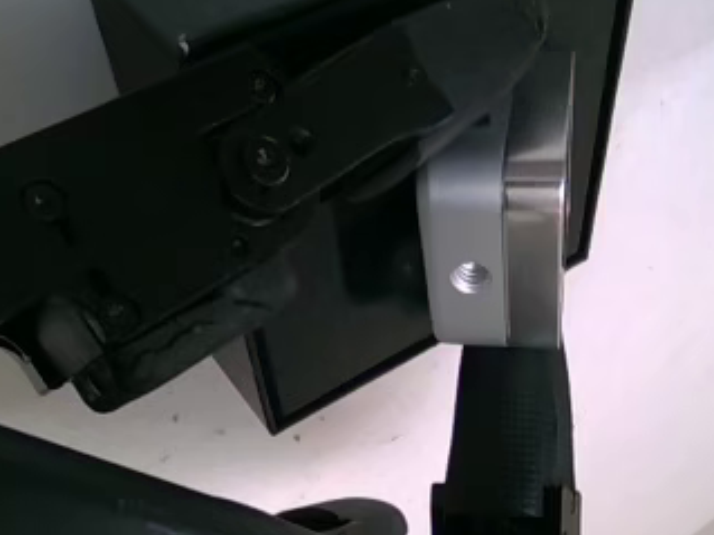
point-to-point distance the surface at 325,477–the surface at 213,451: 42 mm.
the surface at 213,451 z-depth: 208 mm.
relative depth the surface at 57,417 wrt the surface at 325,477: -62 mm.
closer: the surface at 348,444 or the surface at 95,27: The surface at 95,27.
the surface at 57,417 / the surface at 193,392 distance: 31 mm.
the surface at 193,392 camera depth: 194 mm.
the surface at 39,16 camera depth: 141 mm.
